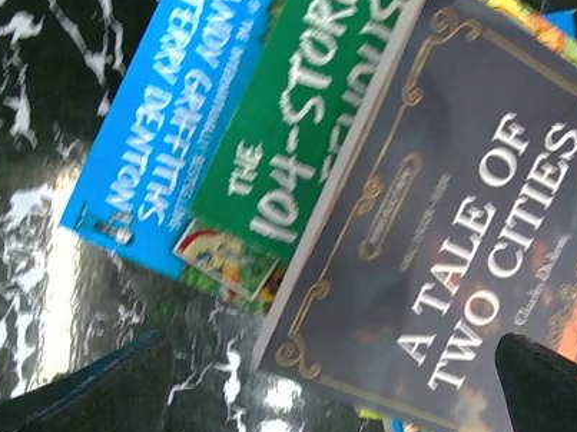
Prompt: In the picture, would the dark book located at (503, 196) be moved right or left to get to the blue book located at (194, 62)?
Response: left

Prompt: In relation to the colourful cover located at (254, 203), is the dark book located at (503, 196) right or left in the image?
Response: right

Prompt: To be placed on the blue book located at (194, 62), does the dark book located at (503, 196) have to go down or up in the frame?
Response: up

Prompt: Compared to the colourful cover located at (254, 203), which way vertically is the blue book located at (194, 62) in the image, down or up?
Response: up

